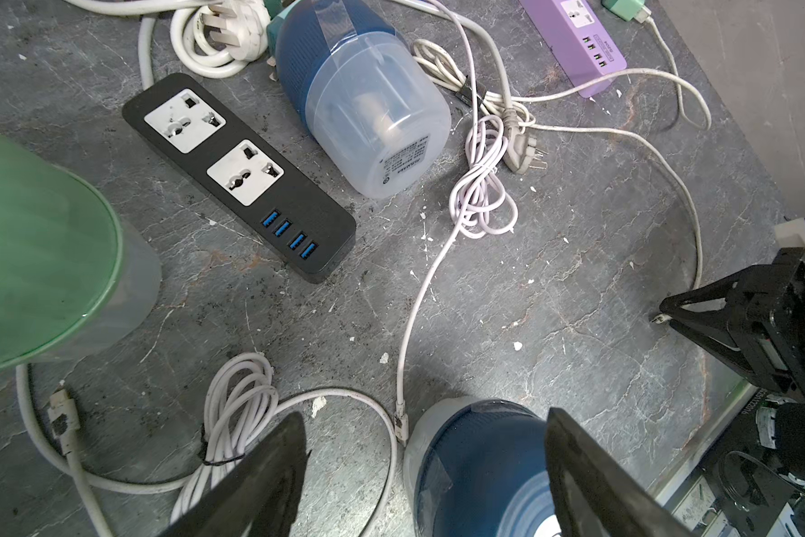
To help someone find the mint green grinder, should I tell them to look right of the purple power strip at (579, 41) in the image?
A: yes B: no
-> B: no
Which way would a fan aimed from the mint green grinder at the purple power strip at (579, 41) push the air, left or right as seen by the camera?
A: right B: left
-> A: right
If the gripper traveled in a straight line from the camera to each object, which trip would be longer, the black power strip at (178, 115) or the mint green grinder?
A: the black power strip B: the mint green grinder
-> A: the black power strip
Relative to the black power strip at (178, 115), does the mint green grinder belong to the background or the foreground of the shot?
A: the foreground B: the background
-> A: the foreground
If this image were split down the middle into two tiles, which tile would hold the black power strip at (178, 115), left or right?
A: left B: right
-> A: left
